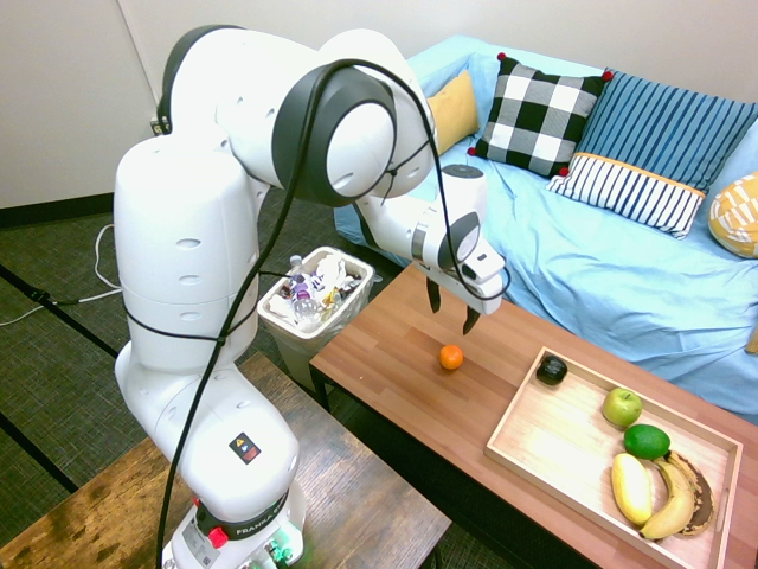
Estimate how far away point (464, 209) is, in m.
0.730
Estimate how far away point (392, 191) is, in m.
0.550
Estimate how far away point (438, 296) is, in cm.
97.9
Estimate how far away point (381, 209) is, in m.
0.736
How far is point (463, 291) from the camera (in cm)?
87.3
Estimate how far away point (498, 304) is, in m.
0.850
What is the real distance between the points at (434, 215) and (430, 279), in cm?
26.1
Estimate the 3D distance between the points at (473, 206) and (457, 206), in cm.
3.9
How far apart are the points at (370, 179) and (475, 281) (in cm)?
35.7
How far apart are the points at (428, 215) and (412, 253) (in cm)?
6.4
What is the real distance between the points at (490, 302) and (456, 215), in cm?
19.9
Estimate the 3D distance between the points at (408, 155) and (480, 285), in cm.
36.8
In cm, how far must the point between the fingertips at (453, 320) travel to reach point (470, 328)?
4.9
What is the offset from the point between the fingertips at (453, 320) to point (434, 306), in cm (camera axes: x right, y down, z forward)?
-3.8, -2.9, 1.2
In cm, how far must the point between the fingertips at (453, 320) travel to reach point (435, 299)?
5.9
